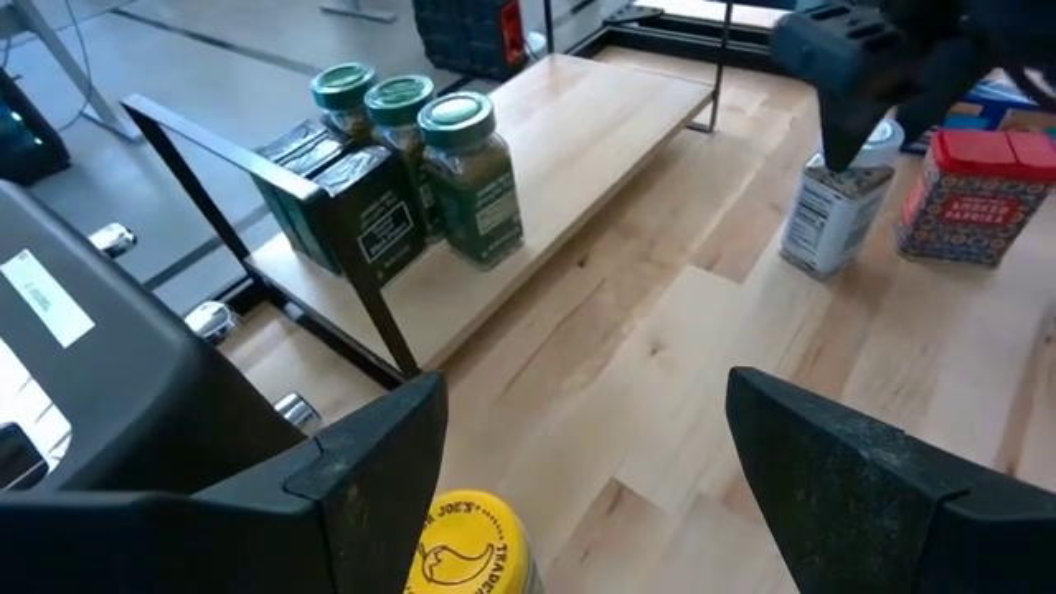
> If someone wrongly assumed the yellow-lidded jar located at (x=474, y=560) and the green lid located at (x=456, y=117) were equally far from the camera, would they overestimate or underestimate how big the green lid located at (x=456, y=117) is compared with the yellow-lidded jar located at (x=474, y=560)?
underestimate
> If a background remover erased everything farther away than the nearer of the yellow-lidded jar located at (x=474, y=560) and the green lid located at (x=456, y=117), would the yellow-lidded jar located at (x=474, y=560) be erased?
no
